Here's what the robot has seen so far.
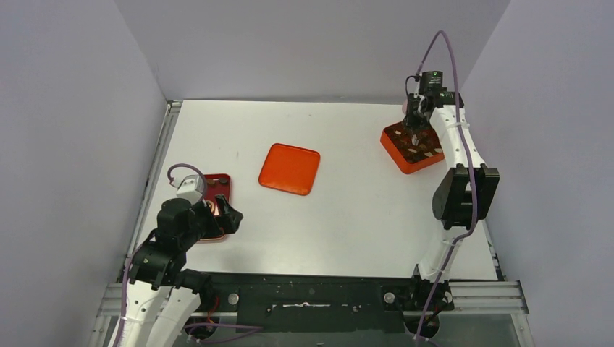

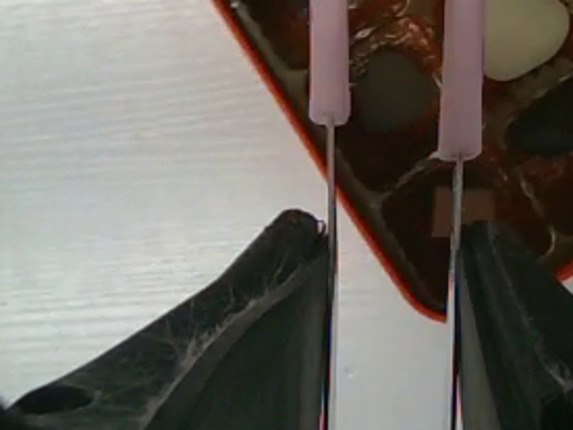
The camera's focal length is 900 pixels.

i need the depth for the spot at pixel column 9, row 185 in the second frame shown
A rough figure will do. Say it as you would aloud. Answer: Thirty-three centimetres
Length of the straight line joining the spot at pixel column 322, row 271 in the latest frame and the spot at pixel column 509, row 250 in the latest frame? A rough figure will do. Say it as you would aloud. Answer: Three centimetres
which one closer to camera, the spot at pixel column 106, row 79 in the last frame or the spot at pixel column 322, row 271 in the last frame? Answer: The spot at pixel column 322, row 271 in the last frame
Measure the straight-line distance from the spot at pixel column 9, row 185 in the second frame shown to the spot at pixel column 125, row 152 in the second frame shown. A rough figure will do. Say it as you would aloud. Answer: Four centimetres
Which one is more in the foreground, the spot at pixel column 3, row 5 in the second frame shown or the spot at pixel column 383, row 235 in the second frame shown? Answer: The spot at pixel column 383, row 235 in the second frame shown
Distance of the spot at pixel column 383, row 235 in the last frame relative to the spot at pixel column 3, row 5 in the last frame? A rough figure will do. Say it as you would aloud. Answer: Fifteen centimetres
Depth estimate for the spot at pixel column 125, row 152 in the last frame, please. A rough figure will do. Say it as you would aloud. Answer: Thirty-two centimetres
